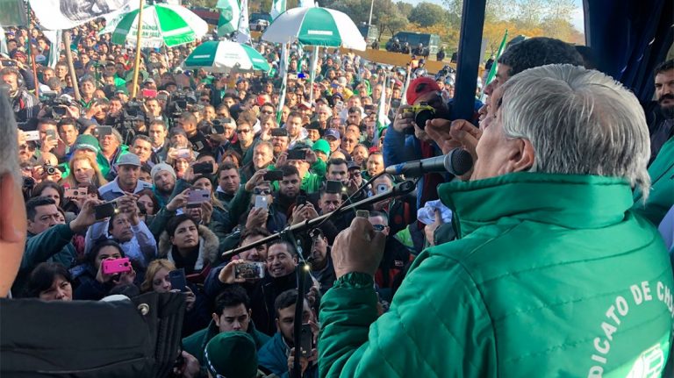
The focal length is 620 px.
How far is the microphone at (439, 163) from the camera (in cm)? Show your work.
Edges: (385, 167), (472, 164)
True span across the view ≈ 22.1 cm
Span in the image = √((472 - 385)² + (167 - 164)²) = 87 px
Distance from the camera = focal length × true span / span in the image = 620 × 22.1 / 87 = 157.5 cm
